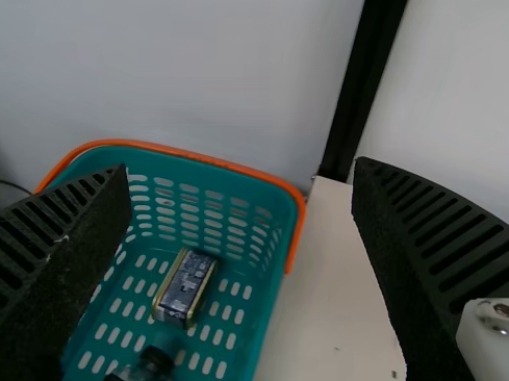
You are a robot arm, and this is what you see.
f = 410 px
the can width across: 5.1 cm
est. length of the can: 9.8 cm
